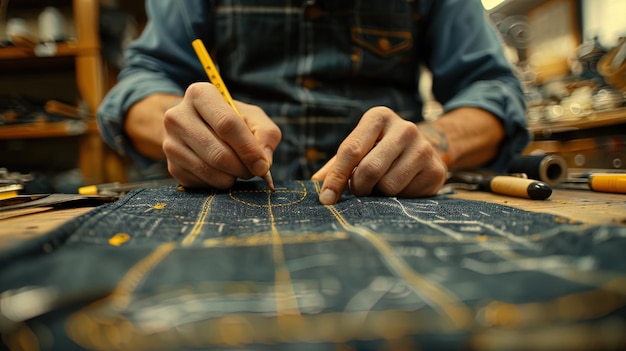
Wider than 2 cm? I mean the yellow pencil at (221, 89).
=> no
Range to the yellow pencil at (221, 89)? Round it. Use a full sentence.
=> The depth of the yellow pencil at (221, 89) is 42 cm.
